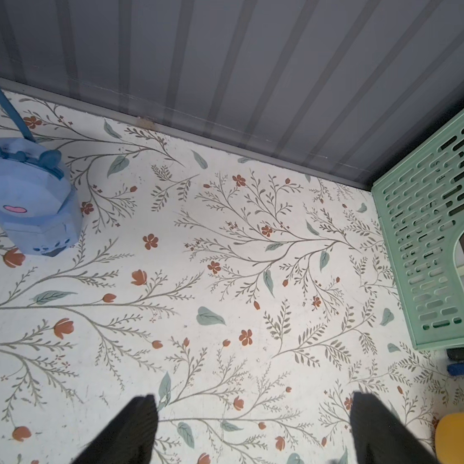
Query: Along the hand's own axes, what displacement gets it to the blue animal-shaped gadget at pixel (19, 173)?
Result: 15.0 cm left, 4.6 cm up, 12.3 cm forward
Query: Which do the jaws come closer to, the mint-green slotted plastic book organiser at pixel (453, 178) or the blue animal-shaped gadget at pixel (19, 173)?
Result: The blue animal-shaped gadget
